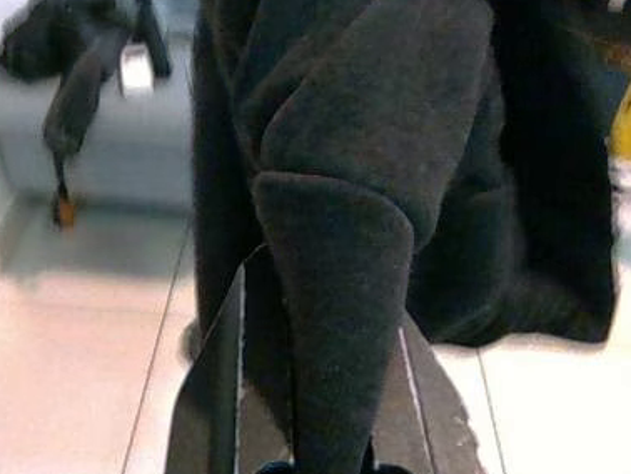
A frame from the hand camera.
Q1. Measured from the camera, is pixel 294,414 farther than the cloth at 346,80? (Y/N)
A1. N

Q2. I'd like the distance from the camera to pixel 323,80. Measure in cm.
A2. 9.0 centimetres

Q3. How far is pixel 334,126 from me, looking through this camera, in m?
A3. 0.087 metres

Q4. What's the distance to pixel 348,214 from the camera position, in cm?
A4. 7.5 centimetres

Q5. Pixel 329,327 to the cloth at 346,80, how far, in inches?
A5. 1.4 inches

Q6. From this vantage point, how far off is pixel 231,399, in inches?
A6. 2.7 inches

